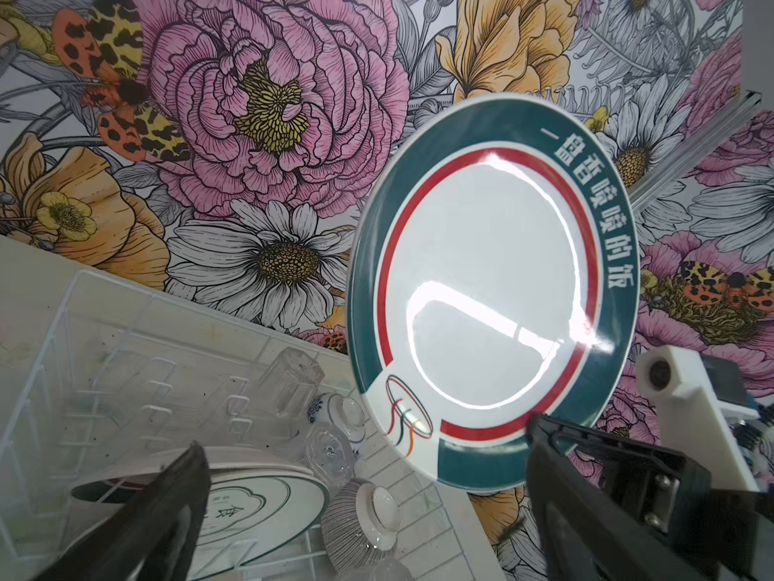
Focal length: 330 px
The grey-striped bowl at pixel (364, 523) sits 36 cm from the gripper's fingertips.
